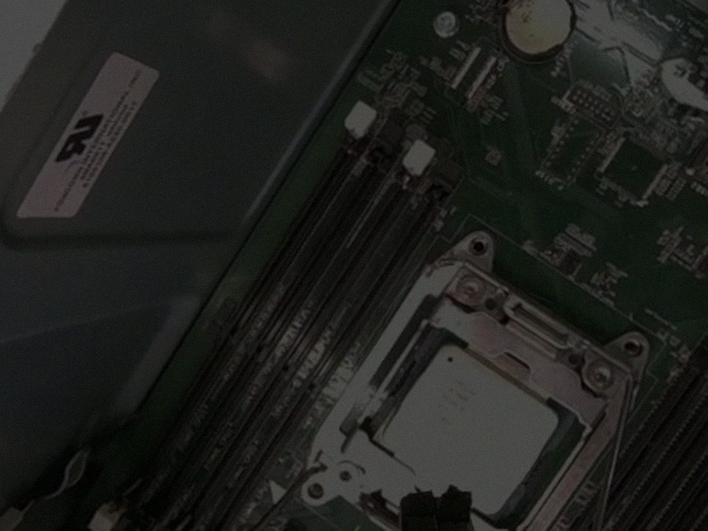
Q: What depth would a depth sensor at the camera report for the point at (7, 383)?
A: 14.4 cm
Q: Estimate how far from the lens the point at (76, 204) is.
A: 12.1 cm
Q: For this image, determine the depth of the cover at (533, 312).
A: 20.4 cm
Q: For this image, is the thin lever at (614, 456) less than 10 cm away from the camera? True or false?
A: false
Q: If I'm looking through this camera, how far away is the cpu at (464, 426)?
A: 20.6 cm
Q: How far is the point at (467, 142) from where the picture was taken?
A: 20.9 cm
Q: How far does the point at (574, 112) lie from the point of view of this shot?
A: 20.3 cm
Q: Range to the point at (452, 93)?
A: 20.9 cm
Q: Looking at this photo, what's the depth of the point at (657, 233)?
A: 20.2 cm
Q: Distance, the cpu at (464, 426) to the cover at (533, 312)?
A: 4.0 cm
